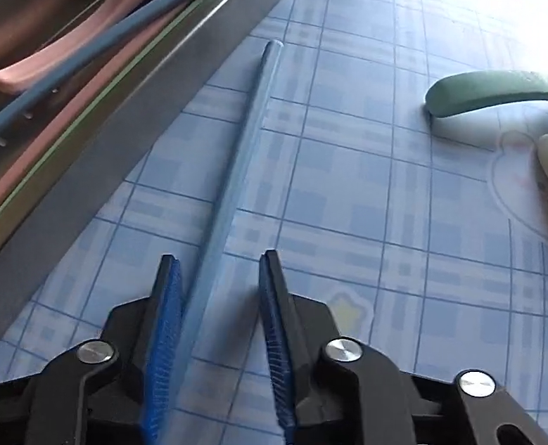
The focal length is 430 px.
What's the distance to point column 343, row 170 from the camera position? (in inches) Approx. 6.0 inches.
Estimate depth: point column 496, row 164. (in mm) Approx. 160 millimeters.
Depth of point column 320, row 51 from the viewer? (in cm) Approx. 17.8 centimeters.
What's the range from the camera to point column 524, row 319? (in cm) Approx. 13.2 centimeters.
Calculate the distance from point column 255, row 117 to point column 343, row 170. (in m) Approx. 0.038 meters.
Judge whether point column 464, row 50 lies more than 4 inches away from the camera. Yes.
